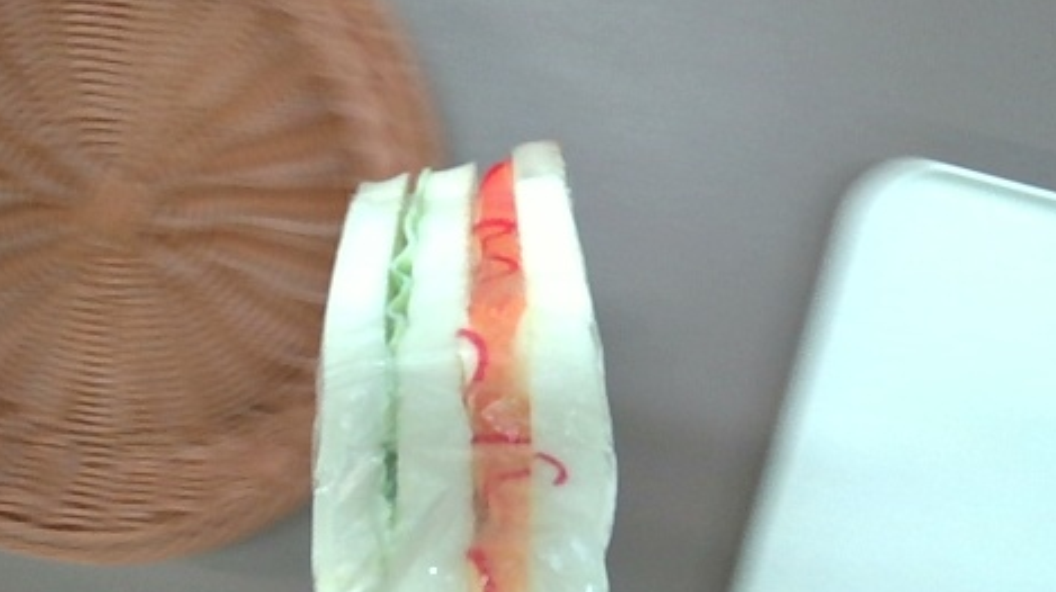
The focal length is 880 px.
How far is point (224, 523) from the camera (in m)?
0.36
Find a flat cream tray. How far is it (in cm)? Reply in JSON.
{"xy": [1034, 478], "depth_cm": 40.8}
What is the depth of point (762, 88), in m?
0.39
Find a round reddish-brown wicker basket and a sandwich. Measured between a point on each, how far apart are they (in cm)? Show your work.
Round reddish-brown wicker basket: pixel (75, 187), depth ~ 38.4 cm
Sandwich: pixel (462, 500), depth ~ 14.1 cm
Gap across the image ~ 21.4 cm
Depth gap = 38.4 - 14.1 = 24.3 cm
Distance = sqrt(gap across the image**2 + depth gap**2) = sqrt(21.4**2 + 24.3**2) = 32.4 cm
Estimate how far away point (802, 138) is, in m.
0.39
